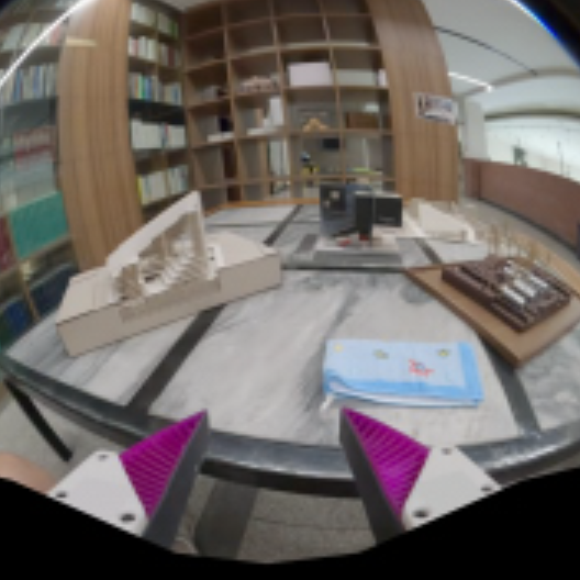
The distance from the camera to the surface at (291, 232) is one hundred twenty-two centimetres.
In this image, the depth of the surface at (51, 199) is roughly one hundred twenty-three centimetres.
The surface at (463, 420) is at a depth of thirty-one centimetres.
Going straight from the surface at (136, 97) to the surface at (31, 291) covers one hundred eighty-five centimetres.
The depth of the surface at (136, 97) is one hundred eighty-one centimetres.
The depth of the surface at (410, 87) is two hundred sixteen centimetres.
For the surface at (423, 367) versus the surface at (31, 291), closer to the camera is the surface at (423, 367).
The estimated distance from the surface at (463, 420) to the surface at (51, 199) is two hundred five centimetres.
